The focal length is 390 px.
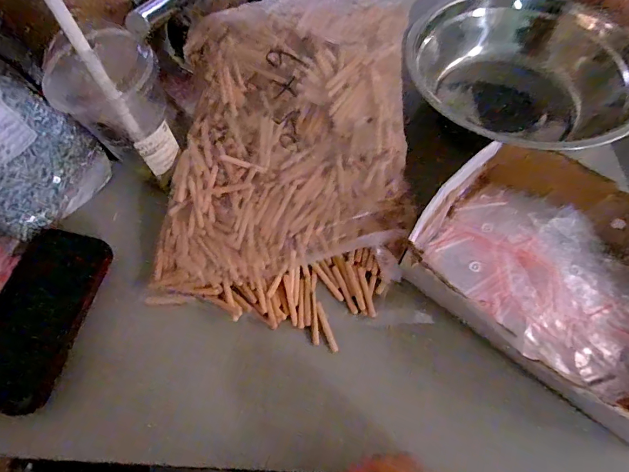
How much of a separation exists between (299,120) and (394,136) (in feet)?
0.321

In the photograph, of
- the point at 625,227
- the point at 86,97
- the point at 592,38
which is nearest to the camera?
the point at 86,97

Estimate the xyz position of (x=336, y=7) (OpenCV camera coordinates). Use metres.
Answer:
(0.022, -0.232, 0.397)

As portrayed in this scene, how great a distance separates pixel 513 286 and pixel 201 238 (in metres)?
0.296

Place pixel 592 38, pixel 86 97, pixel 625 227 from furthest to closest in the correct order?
pixel 592 38, pixel 625 227, pixel 86 97

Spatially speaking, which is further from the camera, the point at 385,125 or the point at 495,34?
the point at 495,34

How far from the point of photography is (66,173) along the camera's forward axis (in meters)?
0.401

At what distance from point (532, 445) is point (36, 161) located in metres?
0.512

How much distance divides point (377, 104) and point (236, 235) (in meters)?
0.191

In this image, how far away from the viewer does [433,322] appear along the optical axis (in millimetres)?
361

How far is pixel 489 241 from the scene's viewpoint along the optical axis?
0.396m

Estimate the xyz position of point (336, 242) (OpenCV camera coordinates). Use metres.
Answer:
(0.021, 0.006, 0.404)

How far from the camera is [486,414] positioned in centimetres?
33.5

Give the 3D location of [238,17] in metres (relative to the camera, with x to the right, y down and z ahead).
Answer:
(-0.077, -0.218, 0.384)

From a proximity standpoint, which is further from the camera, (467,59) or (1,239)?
(467,59)

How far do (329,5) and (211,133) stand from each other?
0.177m

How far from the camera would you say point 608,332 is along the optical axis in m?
0.356

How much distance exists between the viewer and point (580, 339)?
350 mm

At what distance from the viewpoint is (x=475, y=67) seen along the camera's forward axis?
1.647 ft

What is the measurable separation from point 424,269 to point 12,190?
388 millimetres

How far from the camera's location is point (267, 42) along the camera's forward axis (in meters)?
0.368

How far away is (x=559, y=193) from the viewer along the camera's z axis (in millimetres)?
408
